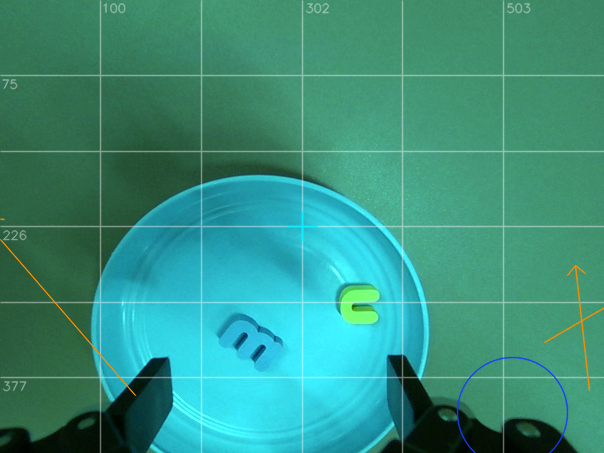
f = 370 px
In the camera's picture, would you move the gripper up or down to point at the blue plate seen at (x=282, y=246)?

Up

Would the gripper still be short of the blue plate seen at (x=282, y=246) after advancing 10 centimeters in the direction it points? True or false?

False

